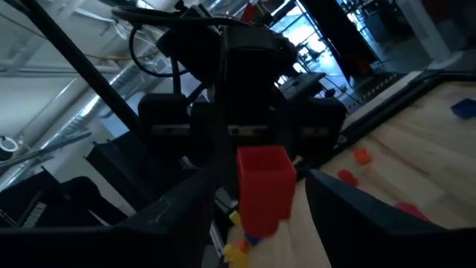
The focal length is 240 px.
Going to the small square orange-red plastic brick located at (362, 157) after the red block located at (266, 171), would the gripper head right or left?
right
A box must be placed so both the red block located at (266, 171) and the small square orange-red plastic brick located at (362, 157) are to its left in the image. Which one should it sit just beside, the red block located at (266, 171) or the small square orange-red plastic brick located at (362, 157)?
the small square orange-red plastic brick
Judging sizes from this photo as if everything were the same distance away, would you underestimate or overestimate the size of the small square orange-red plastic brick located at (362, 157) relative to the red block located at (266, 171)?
underestimate
